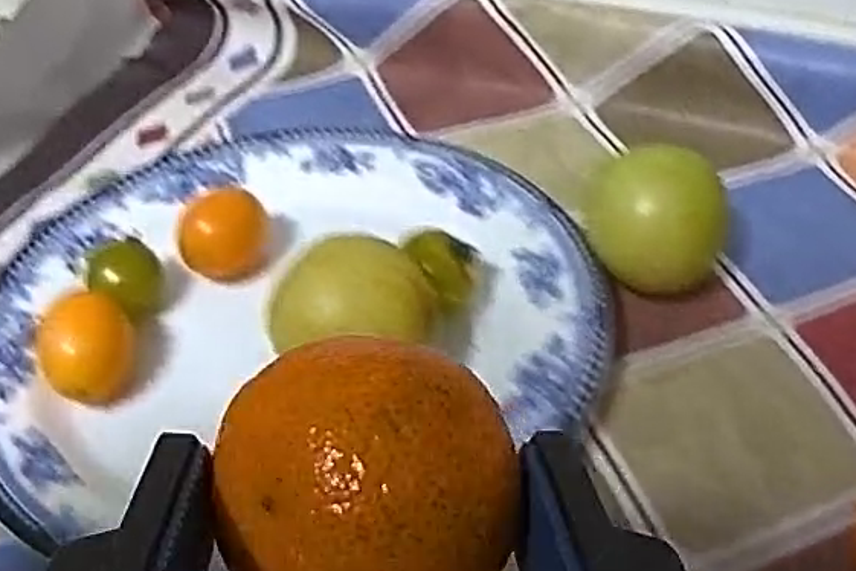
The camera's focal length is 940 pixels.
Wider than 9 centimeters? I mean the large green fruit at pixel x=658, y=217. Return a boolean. False
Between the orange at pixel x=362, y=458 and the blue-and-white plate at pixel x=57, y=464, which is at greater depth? The blue-and-white plate, it's more distant.
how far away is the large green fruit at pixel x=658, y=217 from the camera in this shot Approximately 29.0 centimeters.
